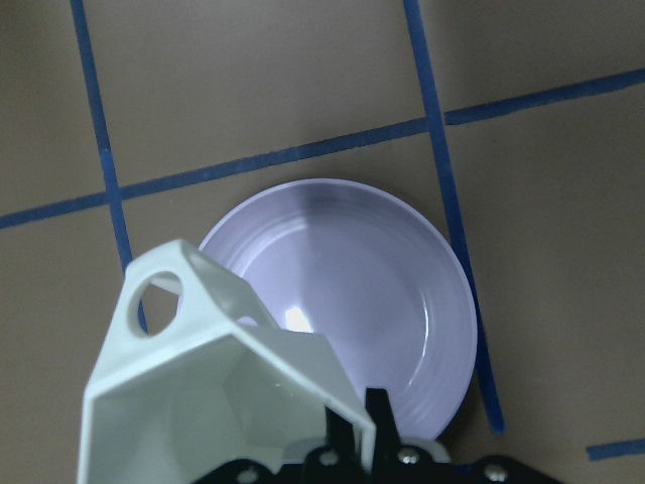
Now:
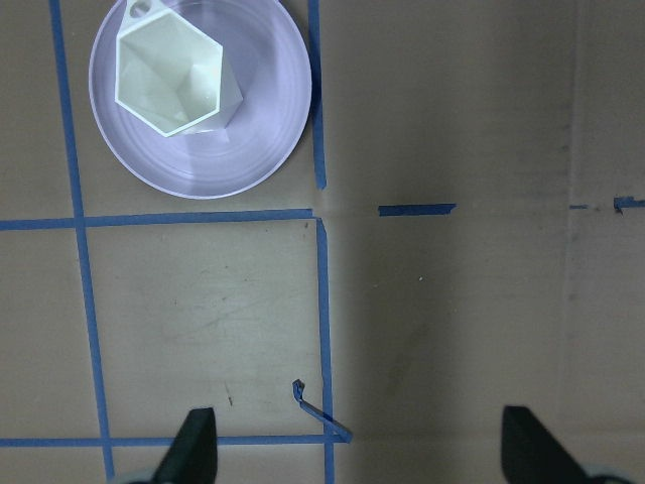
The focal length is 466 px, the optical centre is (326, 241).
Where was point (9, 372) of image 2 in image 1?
out of view
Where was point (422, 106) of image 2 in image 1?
[627, 302]
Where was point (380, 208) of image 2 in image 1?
[589, 449]
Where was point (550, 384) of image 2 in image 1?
out of view
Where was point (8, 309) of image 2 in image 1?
out of view
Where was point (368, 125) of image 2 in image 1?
[553, 338]
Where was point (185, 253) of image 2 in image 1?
out of view
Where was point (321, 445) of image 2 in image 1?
out of view
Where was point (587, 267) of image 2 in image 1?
out of view
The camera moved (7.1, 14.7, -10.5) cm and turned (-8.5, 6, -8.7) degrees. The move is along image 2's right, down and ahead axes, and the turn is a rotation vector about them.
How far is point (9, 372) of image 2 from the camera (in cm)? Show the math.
Match in image 1: out of view, so can't triangulate
Estimated depth ≈ 49.4 cm
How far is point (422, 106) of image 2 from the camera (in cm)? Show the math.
Match in image 1: (627, 302)
Lens distortion: small
Without the rotation = (627, 302) rotated by (8.5, -6, 8.7) degrees = (552, 269)
Shift in y = 269 - 106 = 163 px
Pixels from centre = 269 - 241 = 28 px
Depth = (focal length * move down - pixels from centre * move ahead) / shift = (466 * 14.7 - 28 * (-10.5)) / 163 = (6850.2 - (-294)) / 163 = 7144.2 / 163 = 43.8 cm
